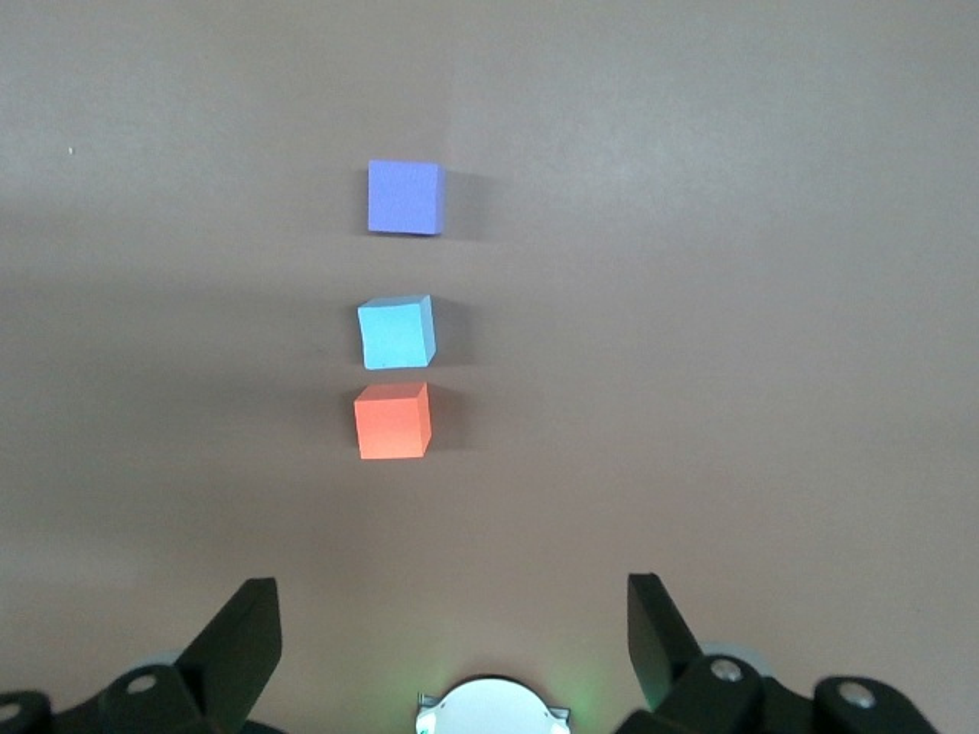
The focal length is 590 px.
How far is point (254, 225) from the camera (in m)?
0.584
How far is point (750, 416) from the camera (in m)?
0.616
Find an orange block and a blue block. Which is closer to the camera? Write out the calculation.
Orange block: pixel (392, 412), depth ≈ 56.8 cm
Blue block: pixel (406, 191), depth ≈ 51.4 cm
Compare the depths: 51.4 < 56.8
Closer to the camera: blue block
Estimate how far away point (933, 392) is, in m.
0.601
